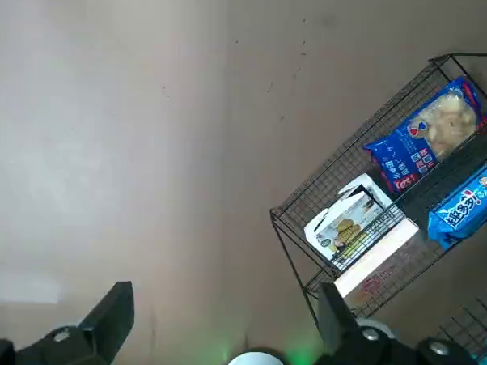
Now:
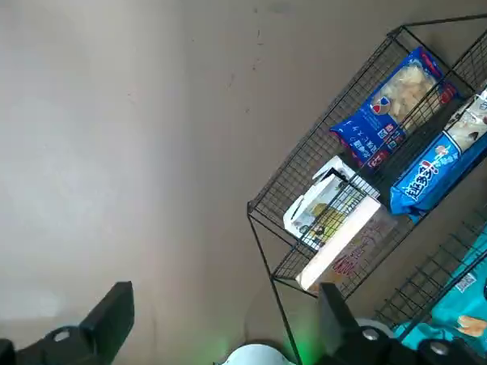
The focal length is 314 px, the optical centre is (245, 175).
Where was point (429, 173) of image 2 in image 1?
[471, 203]
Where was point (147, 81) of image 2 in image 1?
[186, 76]
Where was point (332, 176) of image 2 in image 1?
[362, 193]
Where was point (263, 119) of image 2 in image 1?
[297, 128]
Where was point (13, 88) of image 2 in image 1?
[47, 66]
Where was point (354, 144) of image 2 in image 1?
[386, 164]
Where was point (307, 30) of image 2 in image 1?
[353, 46]
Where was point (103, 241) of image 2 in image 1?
[117, 232]
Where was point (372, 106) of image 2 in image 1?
[409, 129]
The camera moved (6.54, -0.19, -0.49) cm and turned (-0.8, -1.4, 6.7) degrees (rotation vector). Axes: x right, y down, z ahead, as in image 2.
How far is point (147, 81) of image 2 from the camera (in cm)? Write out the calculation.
Match in image 1: (186, 76)
Lens distortion: small
With the camera's turn undone = (186, 76) rotated by (0.8, 1.4, -6.7) degrees = (182, 79)
Shift in x = 182 − 147 = 35 px
Pixels from centre = 182 − 245 = -63 px
Depth = (focal length × move right − pixels from centre × move ahead) / shift = (314 × 6.54 − (-63) × (-0.49)) / 35 = (2053.56 − 30.87) / 35 = 2022.69 / 35 = 57.8 cm
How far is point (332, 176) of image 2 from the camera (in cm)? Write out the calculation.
Match in image 1: (362, 193)
Lens distortion: small
With the camera's turn undone = (362, 193) rotated by (0.8, 1.4, -6.7) degrees = (372, 174)
Shift in x = 372 − 332 = 40 px
Pixels from centre = 372 − 245 = 127 px
Depth = (focal length × move right − pixels from centre × move ahead) / shift = (314 × 6.54 − 127 × (-0.49)) / 40 = (2053.56 − (-62.23)) / 40 = 2115.79 / 40 = 52.9 cm
